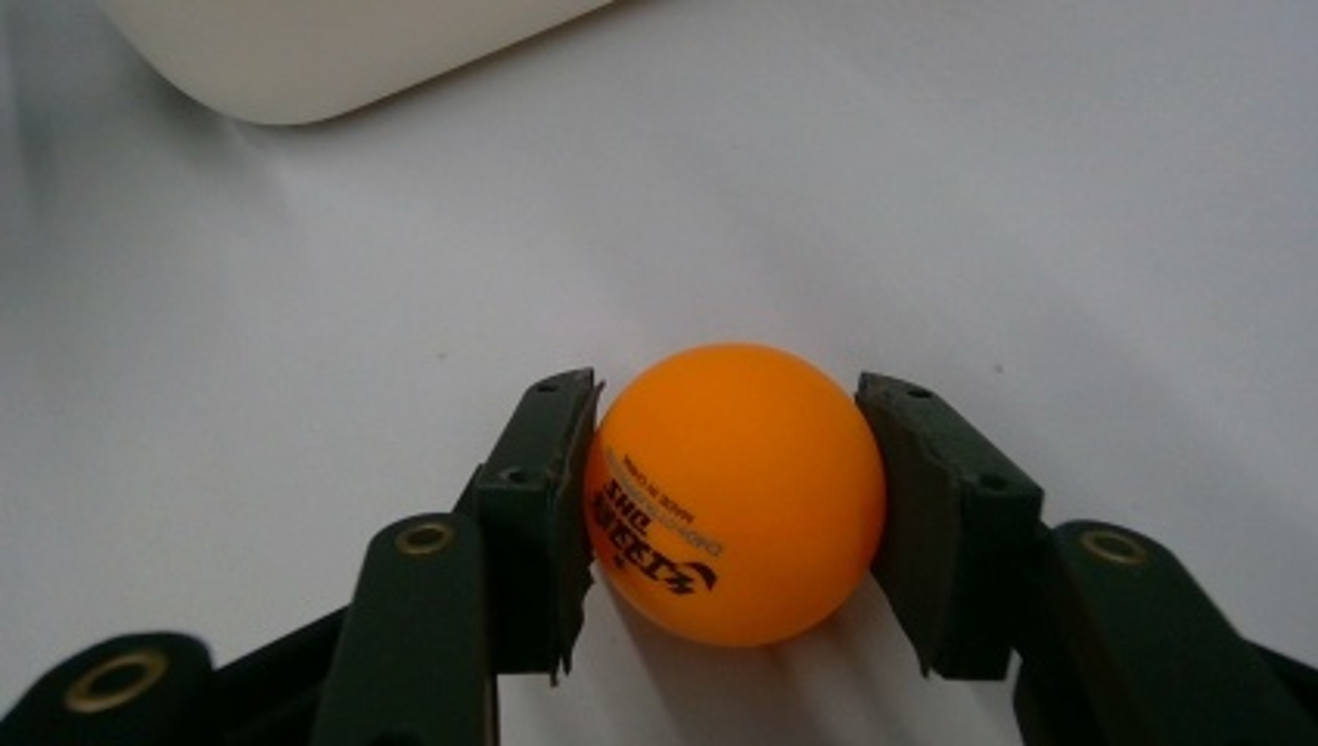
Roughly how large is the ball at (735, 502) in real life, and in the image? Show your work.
Real size: about 3.2 cm
Endpoints: (735, 343), (735, 644)
Size in pixels = 644 - 343 = 301 px
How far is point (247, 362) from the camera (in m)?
0.137
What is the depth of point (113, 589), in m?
0.117
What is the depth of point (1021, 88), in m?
0.158
